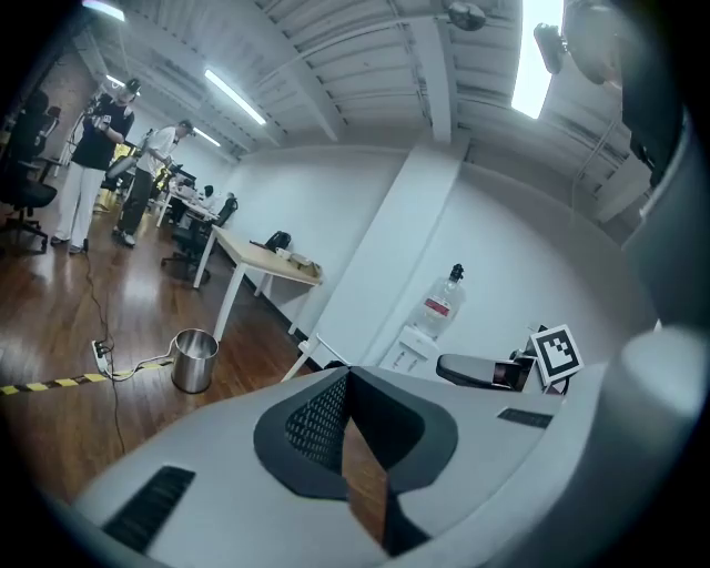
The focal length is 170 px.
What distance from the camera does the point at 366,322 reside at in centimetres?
138.0

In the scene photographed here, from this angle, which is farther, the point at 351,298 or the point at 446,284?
the point at 351,298

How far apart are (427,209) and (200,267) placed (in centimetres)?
241.1

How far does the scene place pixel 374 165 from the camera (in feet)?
6.256

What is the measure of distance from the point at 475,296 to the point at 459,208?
883 mm

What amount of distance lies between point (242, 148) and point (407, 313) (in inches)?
256.31

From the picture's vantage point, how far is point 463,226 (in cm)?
138.7

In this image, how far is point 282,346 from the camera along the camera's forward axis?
1.587 m

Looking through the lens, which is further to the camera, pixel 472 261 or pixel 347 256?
pixel 347 256

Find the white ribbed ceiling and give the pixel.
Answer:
[367, 56]

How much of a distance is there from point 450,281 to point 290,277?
137.3 centimetres

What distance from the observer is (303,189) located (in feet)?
7.836

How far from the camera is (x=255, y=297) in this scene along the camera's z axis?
2.253 meters

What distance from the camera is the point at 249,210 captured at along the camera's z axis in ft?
9.942

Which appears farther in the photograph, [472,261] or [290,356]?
[290,356]

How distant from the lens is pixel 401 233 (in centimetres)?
139.2

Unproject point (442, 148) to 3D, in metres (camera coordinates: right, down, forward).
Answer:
(0.958, -1.382, 1.346)

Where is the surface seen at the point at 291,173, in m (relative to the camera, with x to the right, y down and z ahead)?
(-1.069, -1.935, 2.643)
